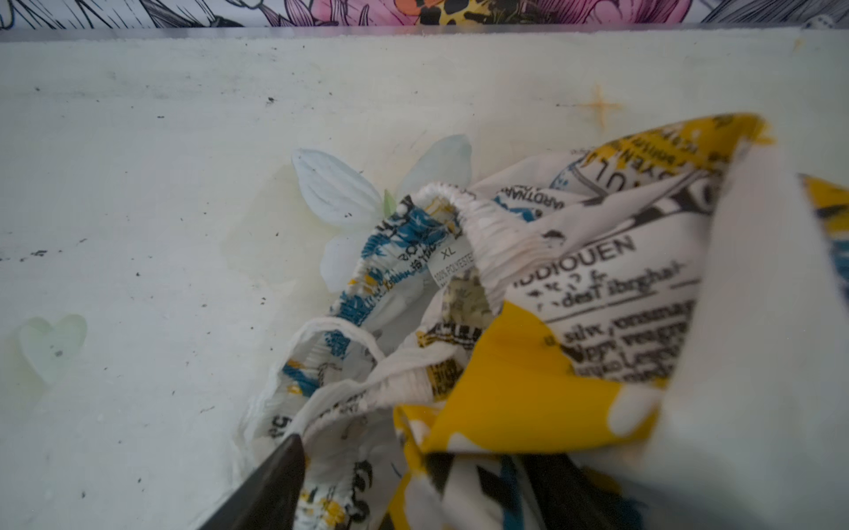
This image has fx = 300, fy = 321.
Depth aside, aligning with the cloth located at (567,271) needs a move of 4 cm right and 6 cm up.
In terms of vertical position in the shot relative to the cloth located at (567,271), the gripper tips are further down.
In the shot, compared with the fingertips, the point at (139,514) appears lower.
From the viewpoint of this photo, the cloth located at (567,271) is 7 cm away.
